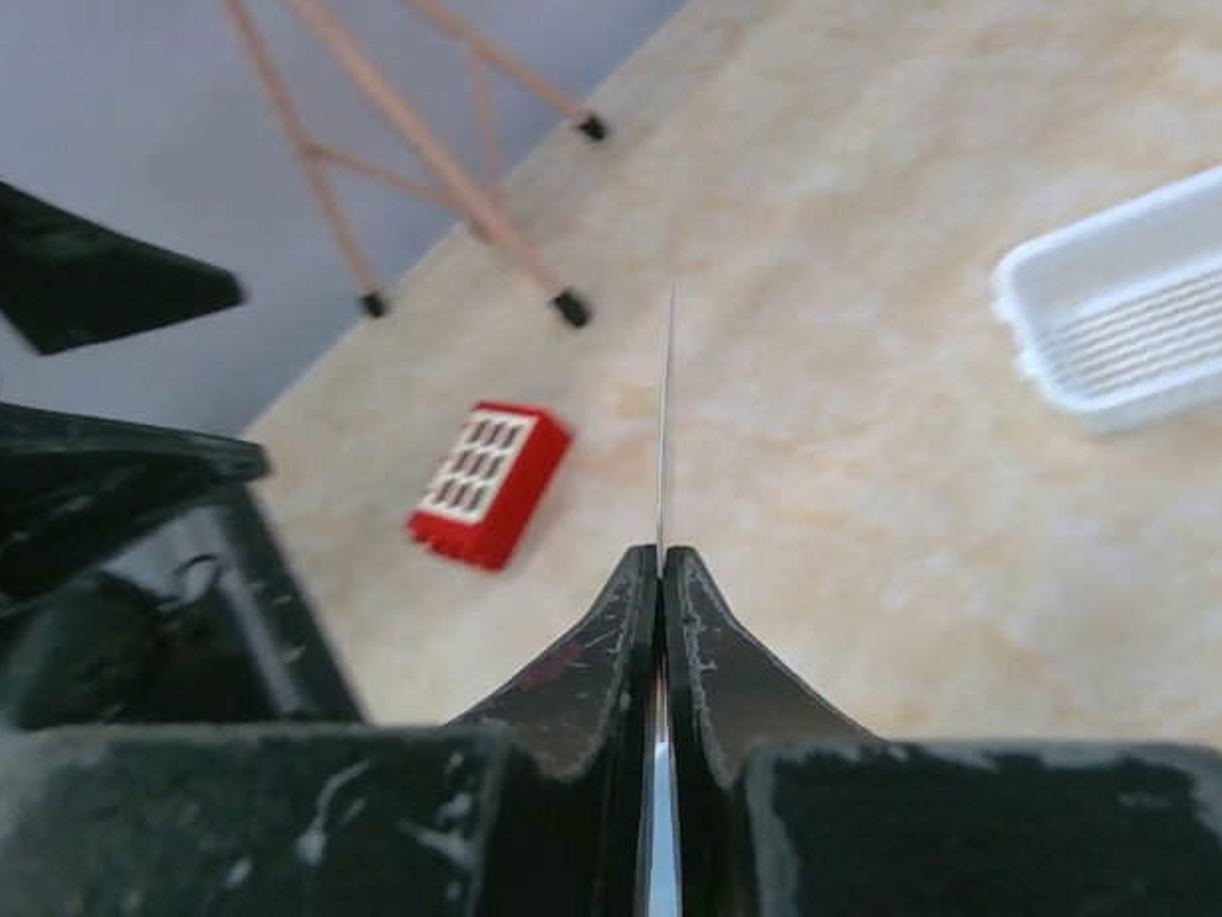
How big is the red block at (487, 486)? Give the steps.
Actual size ≈ 10.0 cm
Edge pixels: (449, 556), (531, 408)
Apparent size = √((531 − 449)² + (556 − 408)²) = 169 px
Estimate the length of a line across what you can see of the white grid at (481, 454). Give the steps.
Actual size ≈ 7.3 cm
Edge pixels: (447, 517), (505, 413)
Apparent size = √((505 − 447)² + (517 − 413)²) = 119 px
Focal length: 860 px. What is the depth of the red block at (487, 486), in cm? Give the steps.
Distance from the camera = focal length × actual size / apparent size = 860 × 10.0 / 169 = 50.9 cm
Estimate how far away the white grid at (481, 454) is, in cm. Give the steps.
Distance from the camera = focal length × actual size / apparent size = 860 × 7.3 / 119 = 52.8 cm
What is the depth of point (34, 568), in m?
0.247
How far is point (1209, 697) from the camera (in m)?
0.319
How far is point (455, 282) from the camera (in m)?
0.708
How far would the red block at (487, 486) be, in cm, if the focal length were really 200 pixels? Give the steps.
Distance from the camera = focal length × actual size / apparent size = 200 × 10.0 / 169 = 11.8 cm
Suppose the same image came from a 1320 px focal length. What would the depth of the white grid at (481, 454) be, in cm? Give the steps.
Distance from the camera = focal length × actual size / apparent size = 1320 × 7.3 / 119 = 81.0 cm
